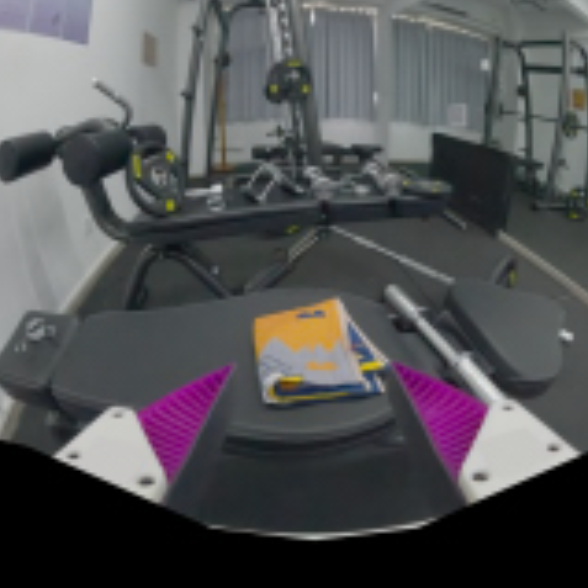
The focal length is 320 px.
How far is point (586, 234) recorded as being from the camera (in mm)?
2220

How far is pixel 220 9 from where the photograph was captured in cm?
198.7

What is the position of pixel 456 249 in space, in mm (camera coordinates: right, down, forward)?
(1150, -287, 2077)

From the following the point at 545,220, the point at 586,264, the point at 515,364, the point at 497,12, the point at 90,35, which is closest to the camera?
the point at 515,364

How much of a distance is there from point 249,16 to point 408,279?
420.6 cm

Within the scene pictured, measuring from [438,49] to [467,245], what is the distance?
12.866ft

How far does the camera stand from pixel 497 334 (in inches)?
21.85

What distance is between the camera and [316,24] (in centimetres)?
343.9

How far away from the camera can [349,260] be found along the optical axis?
78.12 inches

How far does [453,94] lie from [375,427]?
5560 mm

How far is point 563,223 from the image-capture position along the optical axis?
2490 millimetres

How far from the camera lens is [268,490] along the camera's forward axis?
2.704 feet

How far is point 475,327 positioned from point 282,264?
0.774 meters

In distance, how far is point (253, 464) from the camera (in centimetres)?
89.9

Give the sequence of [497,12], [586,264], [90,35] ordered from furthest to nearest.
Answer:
[497,12] > [586,264] > [90,35]

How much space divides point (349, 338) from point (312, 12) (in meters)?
4.927

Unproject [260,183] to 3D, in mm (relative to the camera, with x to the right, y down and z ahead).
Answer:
(-122, -390, 1101)

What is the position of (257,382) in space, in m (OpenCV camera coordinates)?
(-0.059, 0.141, 0.498)

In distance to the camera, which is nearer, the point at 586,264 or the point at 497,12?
the point at 586,264

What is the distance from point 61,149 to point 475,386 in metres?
1.373

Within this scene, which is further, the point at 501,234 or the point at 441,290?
the point at 501,234

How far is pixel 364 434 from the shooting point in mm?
436

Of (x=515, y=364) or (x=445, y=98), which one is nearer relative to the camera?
(x=515, y=364)
